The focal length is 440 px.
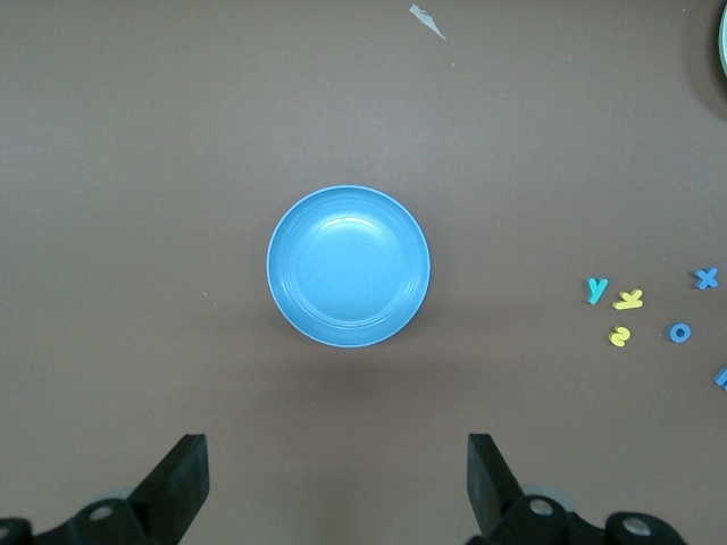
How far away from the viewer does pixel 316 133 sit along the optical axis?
1.746 feet

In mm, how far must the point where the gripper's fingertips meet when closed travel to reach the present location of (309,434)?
454

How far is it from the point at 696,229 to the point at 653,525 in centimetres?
57.4

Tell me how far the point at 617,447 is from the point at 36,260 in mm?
800

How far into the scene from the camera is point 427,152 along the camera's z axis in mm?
532

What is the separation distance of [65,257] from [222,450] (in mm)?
325

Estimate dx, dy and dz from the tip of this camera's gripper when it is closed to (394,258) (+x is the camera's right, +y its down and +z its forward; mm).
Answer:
(45, -86, 381)

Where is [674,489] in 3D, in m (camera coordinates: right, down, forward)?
(0.413, 0.286, 0.587)

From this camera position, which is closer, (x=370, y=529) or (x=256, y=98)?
(x=256, y=98)

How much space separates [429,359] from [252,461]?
27.9cm

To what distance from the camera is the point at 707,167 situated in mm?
526

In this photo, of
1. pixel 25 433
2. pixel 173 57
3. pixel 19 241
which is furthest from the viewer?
pixel 25 433

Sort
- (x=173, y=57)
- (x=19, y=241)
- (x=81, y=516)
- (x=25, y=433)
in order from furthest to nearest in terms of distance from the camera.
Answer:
1. (x=25, y=433)
2. (x=19, y=241)
3. (x=173, y=57)
4. (x=81, y=516)

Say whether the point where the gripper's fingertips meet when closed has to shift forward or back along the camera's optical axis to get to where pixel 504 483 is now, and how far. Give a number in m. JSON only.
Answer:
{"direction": "back", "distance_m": 0.048}

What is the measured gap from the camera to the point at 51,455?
603 mm

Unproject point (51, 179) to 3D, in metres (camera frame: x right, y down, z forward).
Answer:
(-0.396, -0.123, 0.548)

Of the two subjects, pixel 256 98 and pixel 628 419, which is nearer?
pixel 256 98

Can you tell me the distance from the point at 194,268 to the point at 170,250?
38 millimetres

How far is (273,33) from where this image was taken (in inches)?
20.33

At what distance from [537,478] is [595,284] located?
27.2cm

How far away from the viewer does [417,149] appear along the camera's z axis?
532mm

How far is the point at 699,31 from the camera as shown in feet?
1.656

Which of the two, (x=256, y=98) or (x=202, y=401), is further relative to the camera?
(x=202, y=401)

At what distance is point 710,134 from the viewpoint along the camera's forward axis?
0.521 metres

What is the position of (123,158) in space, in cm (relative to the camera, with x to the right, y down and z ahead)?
(-30.2, -14.8, 54.2)

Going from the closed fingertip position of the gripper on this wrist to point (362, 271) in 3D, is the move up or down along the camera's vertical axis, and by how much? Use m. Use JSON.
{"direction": "up", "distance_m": 0.069}

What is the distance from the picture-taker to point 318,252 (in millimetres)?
546
